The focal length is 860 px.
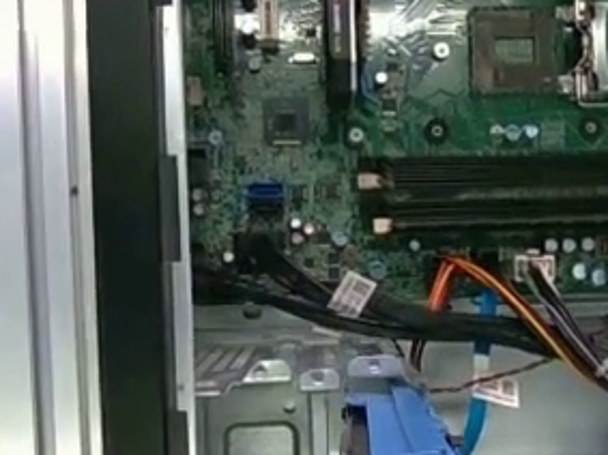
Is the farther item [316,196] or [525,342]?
[316,196]

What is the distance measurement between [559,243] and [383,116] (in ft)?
0.34

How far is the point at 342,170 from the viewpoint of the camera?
409 millimetres

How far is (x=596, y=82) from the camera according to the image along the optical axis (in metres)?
0.40

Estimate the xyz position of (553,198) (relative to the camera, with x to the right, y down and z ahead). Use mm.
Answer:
(119, -14, 401)

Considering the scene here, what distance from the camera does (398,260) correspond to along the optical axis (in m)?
0.40

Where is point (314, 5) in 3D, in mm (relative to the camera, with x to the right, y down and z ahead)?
(6, -105, 411)

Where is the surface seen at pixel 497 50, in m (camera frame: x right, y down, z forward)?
(0.093, -0.085, 0.410)

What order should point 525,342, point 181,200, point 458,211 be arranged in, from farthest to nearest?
1. point 458,211
2. point 525,342
3. point 181,200

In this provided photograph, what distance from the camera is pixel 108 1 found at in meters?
0.25

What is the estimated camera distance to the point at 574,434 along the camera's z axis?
0.42 meters

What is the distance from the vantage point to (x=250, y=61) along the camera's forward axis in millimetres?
410

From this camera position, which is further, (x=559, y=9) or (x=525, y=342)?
(x=559, y=9)

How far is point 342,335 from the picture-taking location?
40.2cm

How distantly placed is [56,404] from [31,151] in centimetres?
12.5

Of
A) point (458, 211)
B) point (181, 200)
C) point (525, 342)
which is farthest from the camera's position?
point (458, 211)

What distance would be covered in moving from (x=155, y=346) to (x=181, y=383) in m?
0.01

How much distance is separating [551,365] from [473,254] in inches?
3.04

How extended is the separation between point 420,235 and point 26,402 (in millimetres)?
210

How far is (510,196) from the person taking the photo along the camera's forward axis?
1.318 feet

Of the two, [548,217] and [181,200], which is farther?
[548,217]

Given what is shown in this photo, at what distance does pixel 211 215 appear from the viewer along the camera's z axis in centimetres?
40.5
